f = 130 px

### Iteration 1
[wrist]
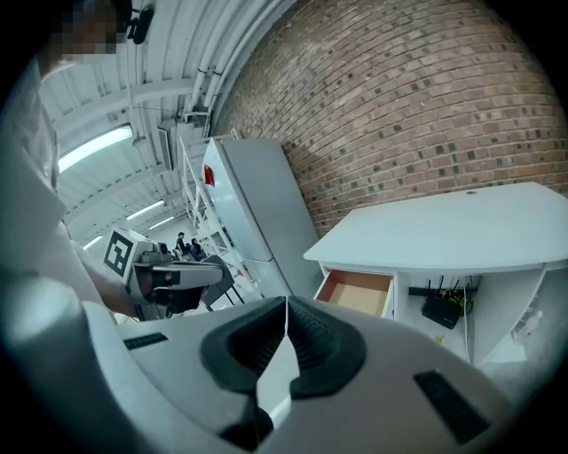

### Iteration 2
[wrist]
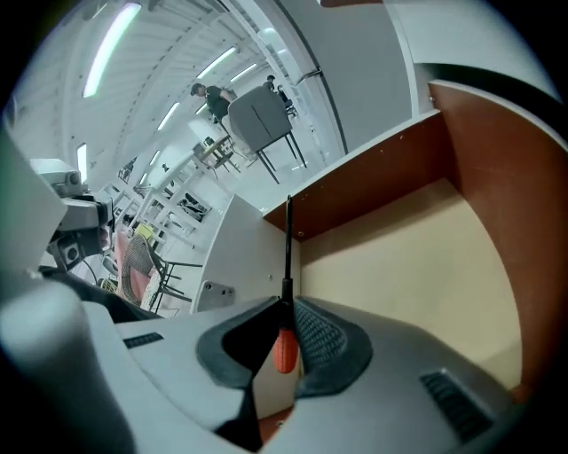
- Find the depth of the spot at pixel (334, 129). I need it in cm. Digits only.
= 39.4
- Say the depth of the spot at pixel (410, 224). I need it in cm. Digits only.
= 14.0
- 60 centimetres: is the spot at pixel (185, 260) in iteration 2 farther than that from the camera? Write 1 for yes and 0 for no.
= 1
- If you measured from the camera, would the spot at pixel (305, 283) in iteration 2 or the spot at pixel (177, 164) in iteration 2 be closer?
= spot at pixel (305, 283) in iteration 2
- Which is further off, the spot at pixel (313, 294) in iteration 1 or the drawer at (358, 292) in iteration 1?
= spot at pixel (313, 294) in iteration 1
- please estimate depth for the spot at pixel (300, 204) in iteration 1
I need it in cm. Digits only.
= 111.0
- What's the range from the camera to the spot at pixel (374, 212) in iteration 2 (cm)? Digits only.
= 18.5
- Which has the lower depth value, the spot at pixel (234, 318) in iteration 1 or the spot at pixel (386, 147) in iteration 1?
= spot at pixel (234, 318) in iteration 1
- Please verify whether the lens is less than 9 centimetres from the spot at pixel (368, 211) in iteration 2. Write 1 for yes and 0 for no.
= 0
